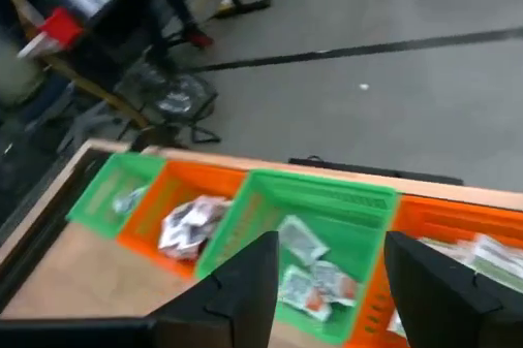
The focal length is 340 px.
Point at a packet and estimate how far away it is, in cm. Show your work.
Position in the image: (336, 285)
Edge pixels: (324, 295), (343, 273)
Span in the image = √((343 − 324)² + (295 − 273)²) = 29 px
Actual span ≈ 2.3 cm
Depth = focal length × actual span ÷ span in the image = 340 × 2.3 ÷ 29 = 27.0 cm
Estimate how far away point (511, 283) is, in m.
0.188
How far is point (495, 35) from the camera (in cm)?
147.5
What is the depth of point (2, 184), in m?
2.587
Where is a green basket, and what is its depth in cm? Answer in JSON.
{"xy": [129, 170], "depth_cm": 51.0}
